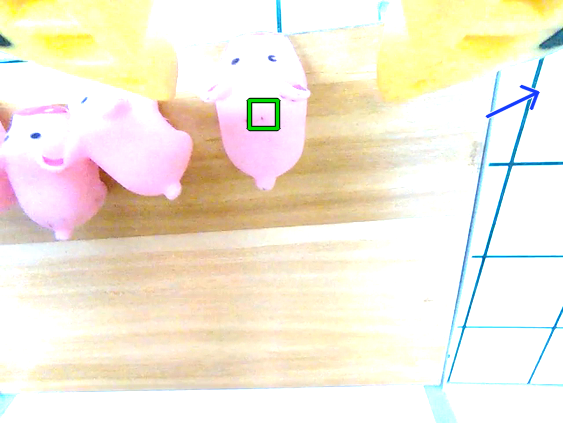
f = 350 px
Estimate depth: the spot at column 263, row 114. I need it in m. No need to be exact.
0.11
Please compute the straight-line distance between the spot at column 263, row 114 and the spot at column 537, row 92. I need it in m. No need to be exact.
0.27
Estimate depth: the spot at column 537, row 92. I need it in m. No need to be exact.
0.27
